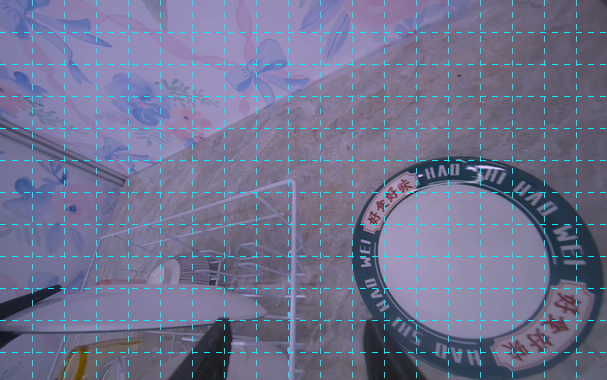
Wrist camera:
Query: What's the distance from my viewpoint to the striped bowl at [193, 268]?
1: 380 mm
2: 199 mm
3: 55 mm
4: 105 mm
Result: 1
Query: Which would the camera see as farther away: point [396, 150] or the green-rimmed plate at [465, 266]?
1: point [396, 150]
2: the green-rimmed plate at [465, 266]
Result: 1
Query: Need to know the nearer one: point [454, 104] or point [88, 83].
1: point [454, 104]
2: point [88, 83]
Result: 1
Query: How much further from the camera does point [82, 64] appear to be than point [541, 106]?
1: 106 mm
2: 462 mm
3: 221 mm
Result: 3
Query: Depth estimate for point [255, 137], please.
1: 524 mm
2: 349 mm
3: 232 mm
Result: 1
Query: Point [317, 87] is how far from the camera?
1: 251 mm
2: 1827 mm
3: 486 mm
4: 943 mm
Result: 3
